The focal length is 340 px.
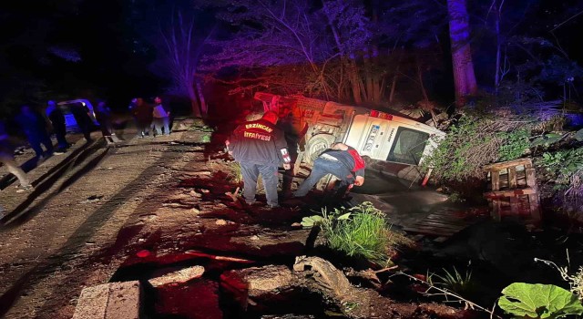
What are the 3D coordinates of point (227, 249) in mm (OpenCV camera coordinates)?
(-788, 1101, 4117)

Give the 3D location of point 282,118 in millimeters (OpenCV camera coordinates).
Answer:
(-212, -1016, 8227)

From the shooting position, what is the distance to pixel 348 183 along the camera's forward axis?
20.5ft

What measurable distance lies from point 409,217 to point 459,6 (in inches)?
221

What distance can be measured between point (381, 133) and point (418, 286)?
14.4 feet

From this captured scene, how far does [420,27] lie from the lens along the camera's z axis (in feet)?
34.7

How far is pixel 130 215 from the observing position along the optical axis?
202 inches

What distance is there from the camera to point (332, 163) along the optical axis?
6.09 metres

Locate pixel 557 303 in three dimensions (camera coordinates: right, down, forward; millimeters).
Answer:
(2008, 1092, 2537)

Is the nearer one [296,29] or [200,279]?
[200,279]

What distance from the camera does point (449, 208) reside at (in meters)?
6.71

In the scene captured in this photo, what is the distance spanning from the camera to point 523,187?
19.3 ft

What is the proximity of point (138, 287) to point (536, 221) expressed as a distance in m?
6.02

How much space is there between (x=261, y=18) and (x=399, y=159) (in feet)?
20.0

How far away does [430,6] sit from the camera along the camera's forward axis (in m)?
9.94

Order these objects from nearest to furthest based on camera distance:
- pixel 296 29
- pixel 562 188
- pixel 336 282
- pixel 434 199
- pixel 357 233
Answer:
pixel 336 282 → pixel 357 233 → pixel 562 188 → pixel 434 199 → pixel 296 29

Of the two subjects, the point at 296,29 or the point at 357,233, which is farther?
the point at 296,29

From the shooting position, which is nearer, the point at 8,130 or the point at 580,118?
the point at 580,118

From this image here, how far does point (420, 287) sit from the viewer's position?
3438 millimetres

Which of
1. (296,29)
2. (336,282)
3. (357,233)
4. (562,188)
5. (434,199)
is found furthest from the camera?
(296,29)

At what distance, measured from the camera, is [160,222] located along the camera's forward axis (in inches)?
189

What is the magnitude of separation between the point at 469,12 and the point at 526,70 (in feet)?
8.73

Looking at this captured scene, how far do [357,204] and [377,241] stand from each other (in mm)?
1991
